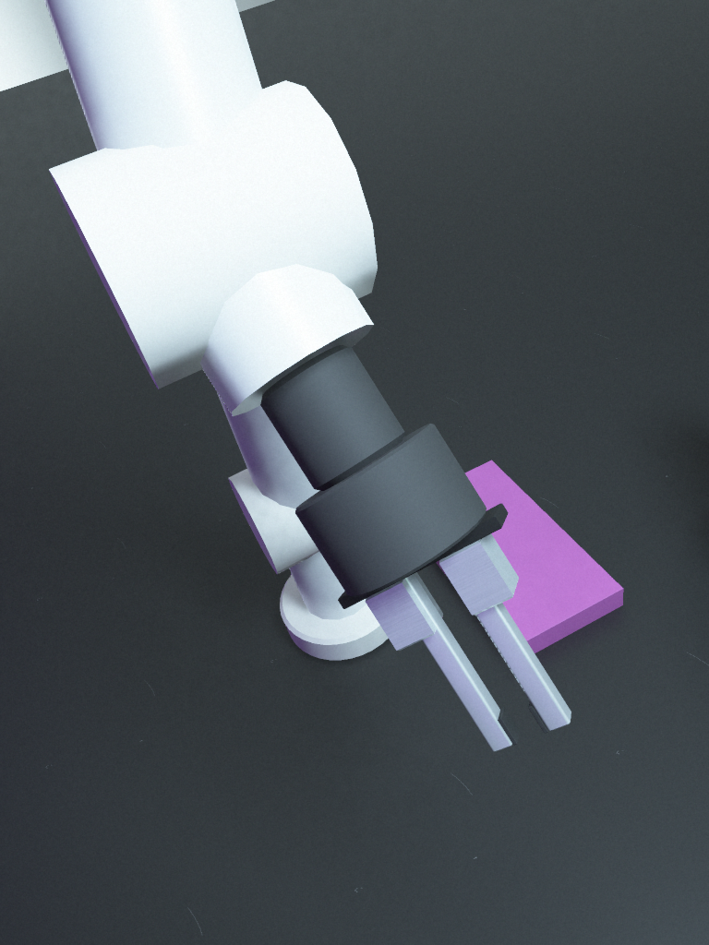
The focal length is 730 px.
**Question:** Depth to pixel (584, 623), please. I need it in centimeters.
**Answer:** 71.2 centimetres.

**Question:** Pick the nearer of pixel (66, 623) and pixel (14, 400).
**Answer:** Pixel (66, 623).

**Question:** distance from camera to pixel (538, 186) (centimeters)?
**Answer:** 148.8 centimetres.

